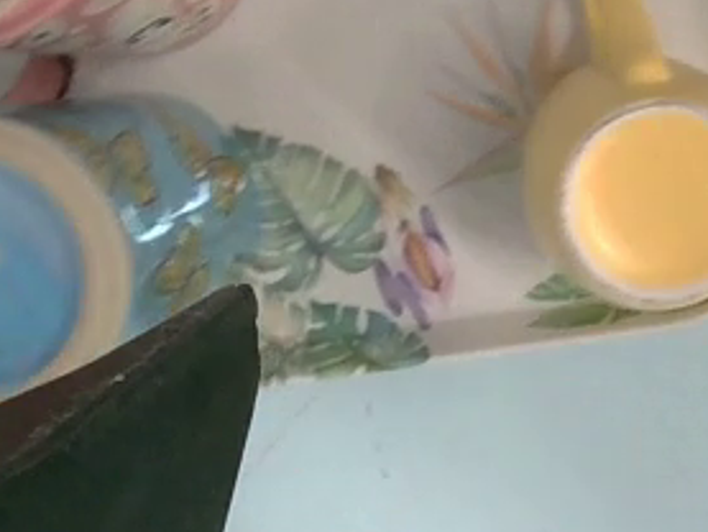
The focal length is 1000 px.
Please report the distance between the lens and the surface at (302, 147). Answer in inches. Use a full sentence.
The distance between the lens and the surface at (302, 147) is 14.9 inches.

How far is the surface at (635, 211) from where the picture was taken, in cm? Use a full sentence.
Looking through the camera, the surface at (635, 211) is about 25.9 centimetres away.

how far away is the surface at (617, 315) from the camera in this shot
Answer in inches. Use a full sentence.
From the viewpoint of this photo, the surface at (617, 315) is 14.1 inches away.

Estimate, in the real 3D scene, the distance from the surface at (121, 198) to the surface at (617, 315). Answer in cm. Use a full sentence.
The real-world distance between the surface at (121, 198) and the surface at (617, 315) is approximately 17.8 centimetres.

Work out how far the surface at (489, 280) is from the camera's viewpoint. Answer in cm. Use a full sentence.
The depth of the surface at (489, 280) is 37.3 centimetres.

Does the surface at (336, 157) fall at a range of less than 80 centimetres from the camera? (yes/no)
yes

